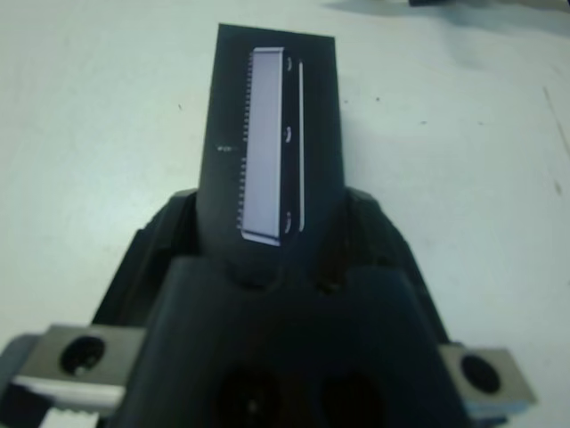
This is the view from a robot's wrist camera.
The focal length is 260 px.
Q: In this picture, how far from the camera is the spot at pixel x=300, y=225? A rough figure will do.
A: approx. 9 cm
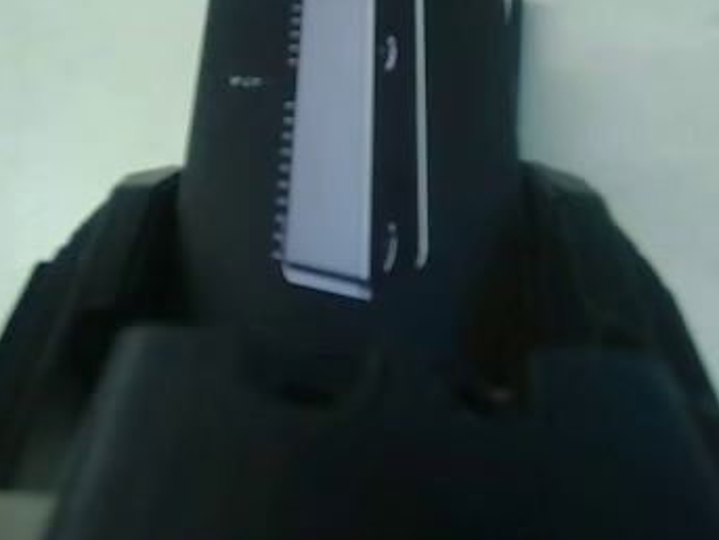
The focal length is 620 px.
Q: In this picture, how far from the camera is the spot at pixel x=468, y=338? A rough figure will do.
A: approx. 9 cm
